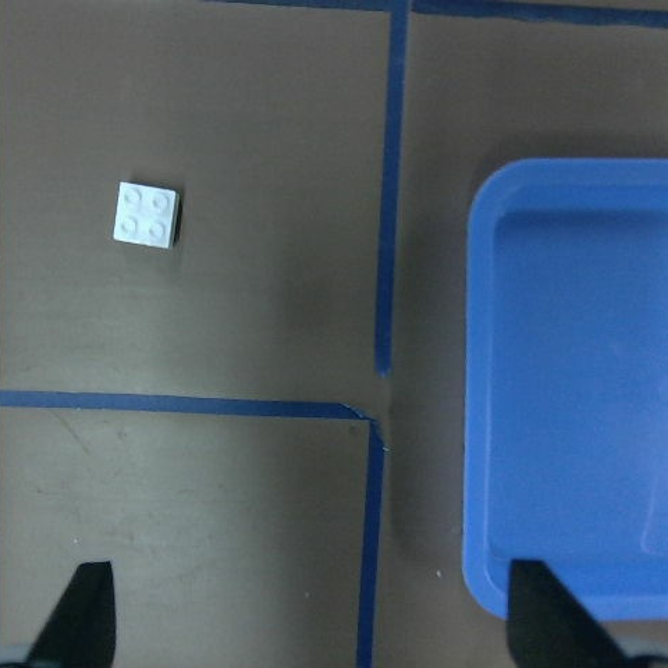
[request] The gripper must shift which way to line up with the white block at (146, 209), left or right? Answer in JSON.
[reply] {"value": "left"}
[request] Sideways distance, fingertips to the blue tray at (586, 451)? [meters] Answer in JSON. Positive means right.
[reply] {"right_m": 0.188}
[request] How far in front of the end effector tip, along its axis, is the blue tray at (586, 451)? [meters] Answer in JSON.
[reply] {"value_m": 0.243}
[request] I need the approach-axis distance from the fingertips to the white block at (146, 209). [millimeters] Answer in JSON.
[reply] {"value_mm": 222}
